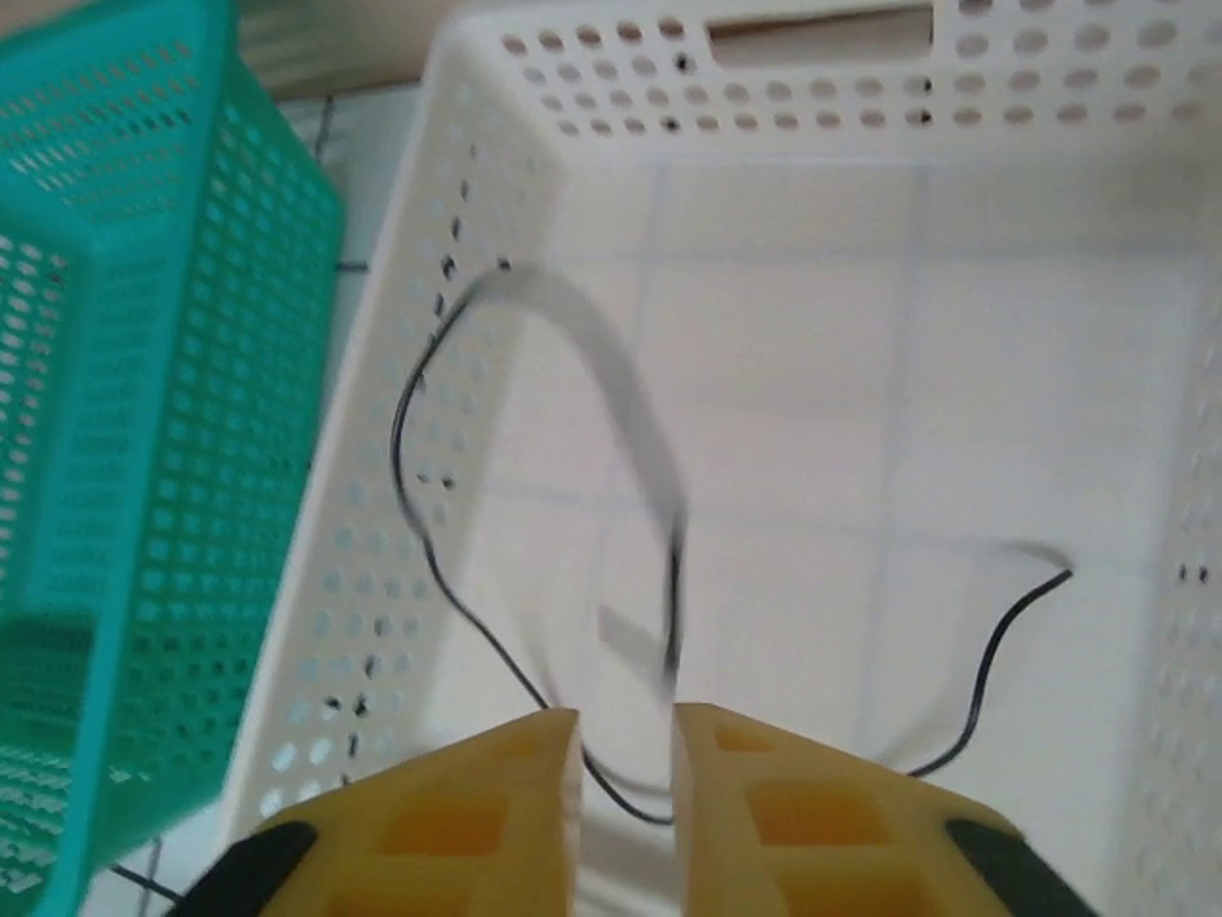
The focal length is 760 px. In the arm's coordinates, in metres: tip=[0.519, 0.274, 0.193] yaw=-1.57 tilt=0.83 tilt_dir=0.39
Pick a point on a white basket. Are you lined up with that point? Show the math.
White basket: pixel (384, 478)
Where the gripper would land if it went straight down: (827, 706)
Offset right in the picture ≈ -0.136 m
Offset up in the picture ≈ 0.078 m
Picture right, in the arm's axes = (cos(yaw), sin(yaw)) = (cos(-1.57), sin(-1.57)) = (0.001, -1.000)
Picture up, in the arm's axes = (-sin(yaw), cos(yaw)) = (1.000, 0.001)
Move = offset right * picture right + offset up * picture up = -0.136 * (0.001, -1.000) + 0.078 * (1.000, 0.001) = (0.078, 0.136) m
Goal = tip + move = (0.519, 0.274) + (0.078, 0.136) = (0.597, 0.410) m
Distance to move = sqrt(0.078^2 + 0.136^2) = 0.157 m
Lined up (within 0.02 m)? 0.157 >= 0.02, so no
